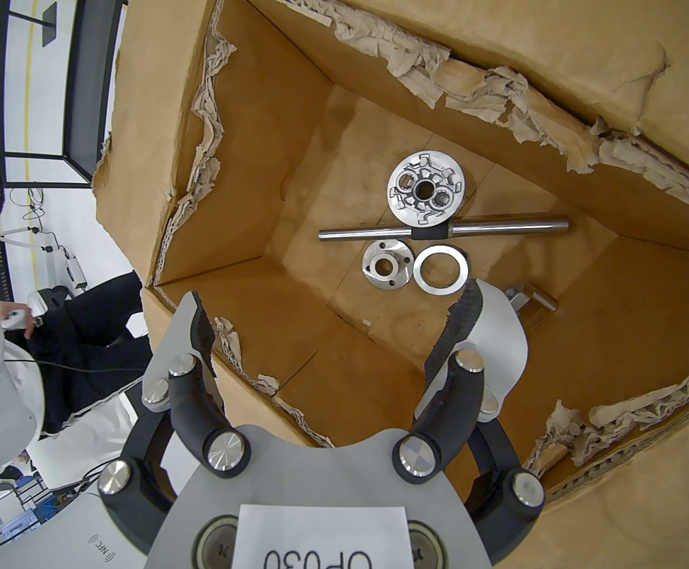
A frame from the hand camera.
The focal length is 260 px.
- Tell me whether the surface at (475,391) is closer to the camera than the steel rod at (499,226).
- yes
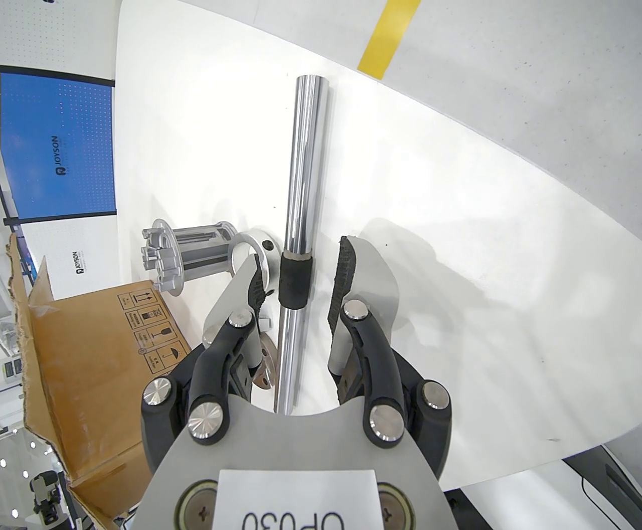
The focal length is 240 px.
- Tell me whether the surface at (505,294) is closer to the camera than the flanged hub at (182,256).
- yes
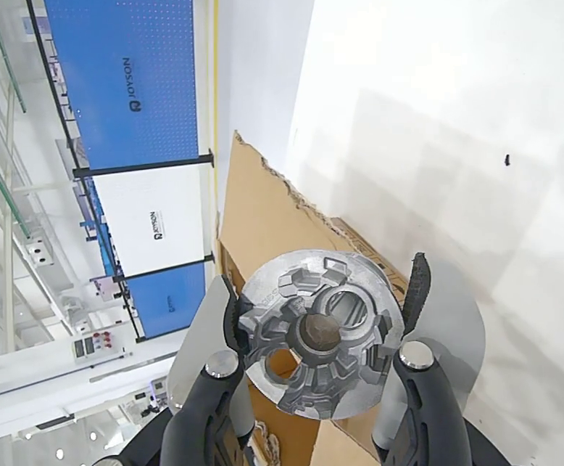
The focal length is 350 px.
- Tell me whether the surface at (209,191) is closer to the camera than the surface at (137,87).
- no
